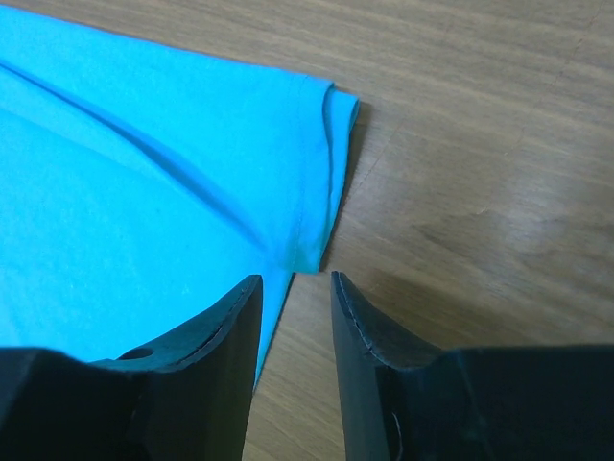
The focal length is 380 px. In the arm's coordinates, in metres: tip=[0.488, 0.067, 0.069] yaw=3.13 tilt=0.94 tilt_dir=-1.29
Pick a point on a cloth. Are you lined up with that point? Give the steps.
Cloth: pixel (169, 173)
Where the gripper would land if lowered vertically: (322, 274)
Error right in the picture: about -0.088 m
Error up in the picture: about 0.054 m
Picture right, in the arm's axes = (cos(yaw), sin(yaw)) = (cos(3.13), sin(3.13)) = (-1.000, 0.012)
Picture up, in the arm's axes = (-sin(yaw), cos(yaw)) = (-0.012, -1.000)
Move = error right * picture right + error up * picture up = -0.088 * (-1.000, 0.012) + 0.054 * (-0.012, -1.000) = (0.087, -0.055) m
Goal = tip + move = (0.488, 0.067) + (0.087, -0.055) = (0.575, 0.012) m
Distance to move = sqrt(0.087^2 + (-0.055)^2) = 0.103 m
Lined up (within 0.02 m)? 0.103 >= 0.02, so no
